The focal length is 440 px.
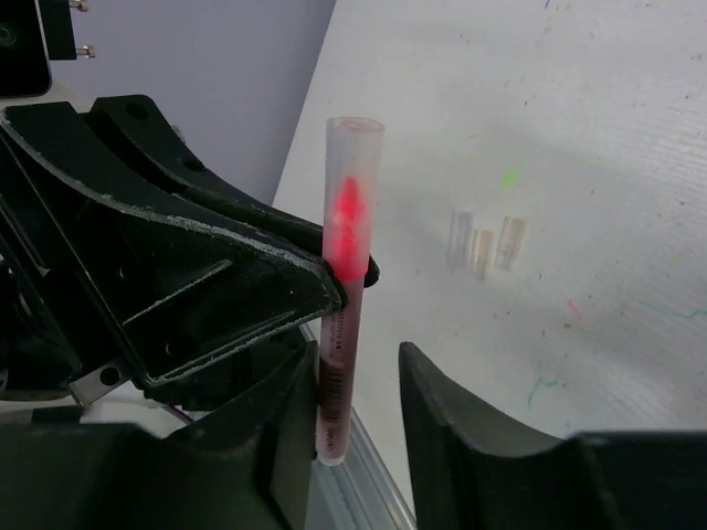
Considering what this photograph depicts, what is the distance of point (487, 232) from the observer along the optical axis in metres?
0.294

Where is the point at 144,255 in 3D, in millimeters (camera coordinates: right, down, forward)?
(-73, -5, 145)

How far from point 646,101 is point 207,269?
0.736 feet

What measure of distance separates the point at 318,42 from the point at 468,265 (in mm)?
457

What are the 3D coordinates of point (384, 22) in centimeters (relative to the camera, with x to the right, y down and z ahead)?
(2.3, -25.7, 44.4)

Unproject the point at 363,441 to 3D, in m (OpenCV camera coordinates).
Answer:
(0.001, 0.148, 0.378)

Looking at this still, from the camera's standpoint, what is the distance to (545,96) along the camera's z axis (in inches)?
10.54

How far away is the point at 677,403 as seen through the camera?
189 mm

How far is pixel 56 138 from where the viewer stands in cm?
13.4

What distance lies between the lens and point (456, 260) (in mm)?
316

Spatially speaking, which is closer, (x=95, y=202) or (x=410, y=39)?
(x=95, y=202)

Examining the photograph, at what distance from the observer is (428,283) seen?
33.8 centimetres

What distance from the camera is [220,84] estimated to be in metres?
0.581

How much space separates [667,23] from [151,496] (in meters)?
0.281

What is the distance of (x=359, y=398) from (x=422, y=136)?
23.8cm

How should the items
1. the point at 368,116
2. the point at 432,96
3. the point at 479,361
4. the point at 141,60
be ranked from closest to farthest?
the point at 479,361, the point at 432,96, the point at 368,116, the point at 141,60

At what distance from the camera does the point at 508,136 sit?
0.288 meters

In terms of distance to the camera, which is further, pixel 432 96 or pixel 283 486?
pixel 432 96

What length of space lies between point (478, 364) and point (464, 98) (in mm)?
198

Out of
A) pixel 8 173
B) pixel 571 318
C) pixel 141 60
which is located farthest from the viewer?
pixel 141 60

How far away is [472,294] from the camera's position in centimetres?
29.9

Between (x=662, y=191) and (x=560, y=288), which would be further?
(x=560, y=288)
